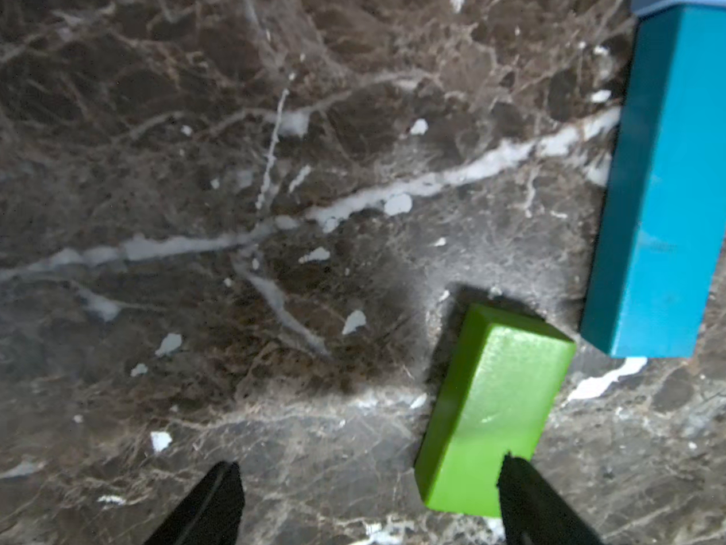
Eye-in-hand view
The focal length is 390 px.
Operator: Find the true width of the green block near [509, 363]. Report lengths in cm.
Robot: ~3cm
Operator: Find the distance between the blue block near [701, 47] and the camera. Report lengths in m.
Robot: ~0.10m
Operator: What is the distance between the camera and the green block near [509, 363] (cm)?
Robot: ~11cm
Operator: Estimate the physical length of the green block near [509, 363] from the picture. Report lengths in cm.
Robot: ~6cm
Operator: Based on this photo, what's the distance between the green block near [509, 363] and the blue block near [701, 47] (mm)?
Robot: ~91mm
